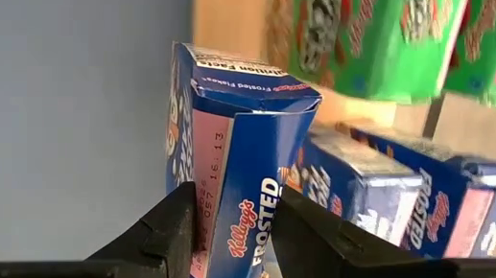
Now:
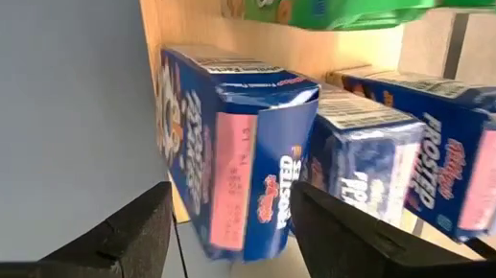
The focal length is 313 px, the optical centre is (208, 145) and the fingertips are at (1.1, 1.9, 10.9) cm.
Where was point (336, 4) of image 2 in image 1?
[373, 84]
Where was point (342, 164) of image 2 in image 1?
[359, 202]
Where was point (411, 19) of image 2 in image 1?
[423, 102]
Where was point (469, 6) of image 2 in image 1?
[466, 92]
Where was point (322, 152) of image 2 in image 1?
[345, 192]
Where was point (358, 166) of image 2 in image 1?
[371, 205]
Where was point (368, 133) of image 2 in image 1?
[382, 180]
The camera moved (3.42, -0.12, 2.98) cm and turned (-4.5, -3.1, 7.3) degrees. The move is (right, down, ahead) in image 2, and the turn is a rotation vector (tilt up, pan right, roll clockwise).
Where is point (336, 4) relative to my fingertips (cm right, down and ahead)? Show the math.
Same point in image 1: (373, 84)
Lens distortion: small
Corrected for the turn = (373, 84) rotated by (4.5, 3.1, -7.3) degrees = (388, 33)
Shift in x = 388 − 336 = 52 px
Pixels from centre = 388 − 208 = 180 px
Depth = (focal length × move right − pixels from centre × move ahead) ÷ shift = (313 × 3.42 − 180 × 2.98) ÷ 52 = (1070.46 − 536.4) ÷ 52 = 534.06 ÷ 52 = 10.3 cm
Right of the camera = (x − centre x) × depth ÷ focal length = (336 − 208) × 10.3 ÷ 313 = 4.2 cm
Down from the camera = (y − centre y) × depth ÷ focal length = (4 − 145) × 10.3 ÷ 313 = -4.6 cm
From the fingertips = (right, down, depth) − fingertips = (4.2, -4.6, 10.3) − (1.1, 1.9, 10.9) = (3.1, -6.5, -0.6) cm
Is that point where the fingertips would close? no
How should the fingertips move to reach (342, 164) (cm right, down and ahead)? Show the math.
Same point in image 1: (359, 202)
Lens distortion: small
Corrected for the turn = (359, 202) rotated by (4.5, 3.1, -7.3) degrees = (384, 157)
Shift in x = 384 − 342 = 42 px
Pixels from centre = 384 − 208 = 176 px
Depth = (focal length × move right − pixels from centre × move ahead) ÷ shift = (313 × 3.42 − 176 × 2.98) ÷ 42 = (1070.46 − 524.48) ÷ 42 = 545.98 ÷ 42 = 13.0 cm
Right of the camera = (x − centre x) × depth ÷ focal length = (342 − 208) × 13.0 ÷ 313 = 5.6 cm
Down from the camera = (y − centre y) × depth ÷ focal length = (164 − 145) × 13.0 ÷ 313 = 0.8 cm
From the fingertips = (right, down, depth) − fingertips = (5.6, 0.8, 13.0) − (1.1, 1.9, 10.9) = (4.5, -1.1, 2.1) cm
Is that point where the fingertips would close? no
